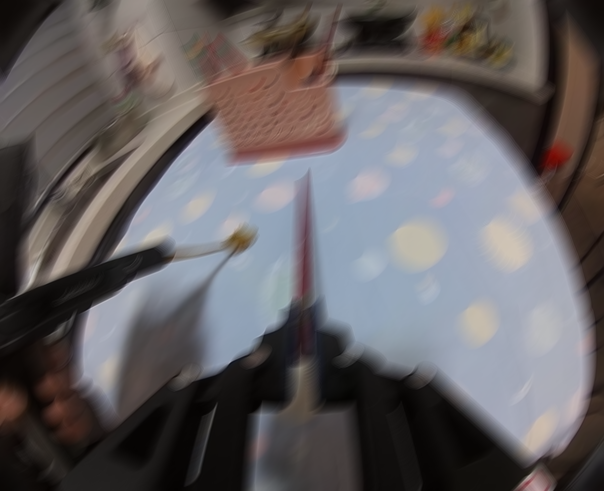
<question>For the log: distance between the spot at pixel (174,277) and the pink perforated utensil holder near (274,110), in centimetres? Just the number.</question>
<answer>25.1</answer>
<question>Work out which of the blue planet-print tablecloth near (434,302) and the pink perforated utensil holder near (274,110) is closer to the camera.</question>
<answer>blue planet-print tablecloth</answer>
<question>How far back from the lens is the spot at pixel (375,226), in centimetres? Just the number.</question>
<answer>22.1</answer>
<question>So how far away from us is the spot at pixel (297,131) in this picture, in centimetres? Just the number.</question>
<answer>30.3</answer>
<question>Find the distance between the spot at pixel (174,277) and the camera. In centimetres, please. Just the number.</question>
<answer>24.2</answer>
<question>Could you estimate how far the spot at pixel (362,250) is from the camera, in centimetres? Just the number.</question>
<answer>20.8</answer>
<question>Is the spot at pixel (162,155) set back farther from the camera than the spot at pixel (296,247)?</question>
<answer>yes</answer>
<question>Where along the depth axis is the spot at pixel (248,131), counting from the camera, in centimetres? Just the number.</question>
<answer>31.0</answer>
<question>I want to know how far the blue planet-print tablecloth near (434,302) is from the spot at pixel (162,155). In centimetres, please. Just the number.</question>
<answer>61.7</answer>
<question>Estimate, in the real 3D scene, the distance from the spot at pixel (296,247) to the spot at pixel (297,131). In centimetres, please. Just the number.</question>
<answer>18.6</answer>
